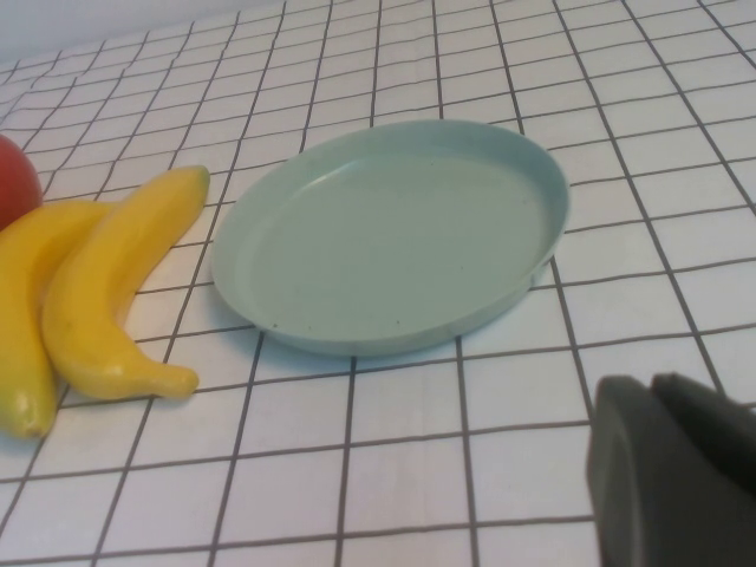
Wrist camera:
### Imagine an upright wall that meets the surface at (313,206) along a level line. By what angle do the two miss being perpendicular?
approx. 1 deg

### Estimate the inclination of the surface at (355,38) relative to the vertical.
approx. 90 deg

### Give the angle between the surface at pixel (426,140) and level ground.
approx. 43 deg

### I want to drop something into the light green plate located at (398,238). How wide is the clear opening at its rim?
approx. 0.19 meters

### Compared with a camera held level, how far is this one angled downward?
approx. 39 deg

